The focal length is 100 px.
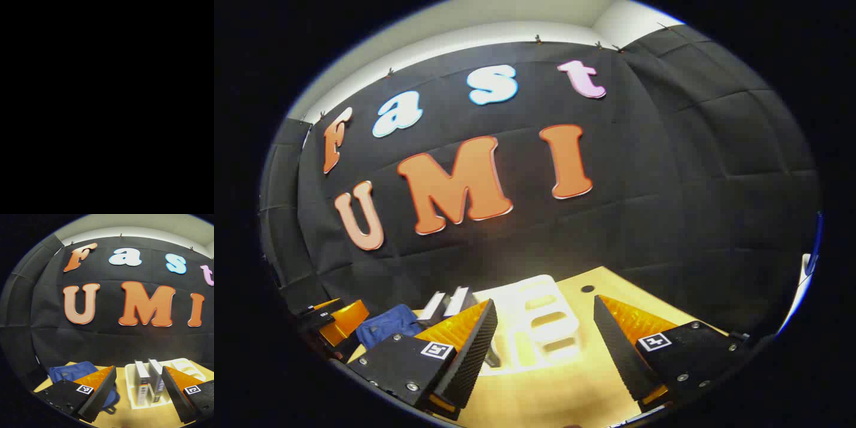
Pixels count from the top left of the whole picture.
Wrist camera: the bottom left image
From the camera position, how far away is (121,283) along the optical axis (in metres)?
0.62

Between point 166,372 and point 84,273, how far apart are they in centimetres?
83.0

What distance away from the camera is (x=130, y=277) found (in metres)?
0.60

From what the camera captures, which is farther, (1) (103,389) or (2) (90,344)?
(2) (90,344)

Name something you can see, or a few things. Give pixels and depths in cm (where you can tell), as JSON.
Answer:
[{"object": "wooden table", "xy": [145, 416]}, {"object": "blue schoolbag", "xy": [73, 373], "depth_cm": 47.6}, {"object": "white bookshelf rack", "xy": [186, 367]}]

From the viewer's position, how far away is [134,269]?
0.60m

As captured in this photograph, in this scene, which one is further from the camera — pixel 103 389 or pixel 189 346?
pixel 189 346

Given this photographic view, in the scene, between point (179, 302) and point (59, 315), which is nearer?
point (179, 302)

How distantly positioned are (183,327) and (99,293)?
71.5 cm

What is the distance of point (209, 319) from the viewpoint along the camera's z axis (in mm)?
484

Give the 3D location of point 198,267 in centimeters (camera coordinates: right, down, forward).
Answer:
(84.4, -65.5, 46.5)

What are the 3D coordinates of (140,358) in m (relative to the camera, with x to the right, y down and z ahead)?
(0.242, 0.340, 0.661)

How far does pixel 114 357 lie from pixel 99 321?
0.33 metres

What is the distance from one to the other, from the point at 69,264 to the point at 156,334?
105.0 cm

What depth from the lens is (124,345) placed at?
0.67 m

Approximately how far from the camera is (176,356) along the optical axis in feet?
1.96

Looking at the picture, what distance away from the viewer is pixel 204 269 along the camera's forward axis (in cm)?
44.6

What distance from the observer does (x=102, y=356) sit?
0.71 m
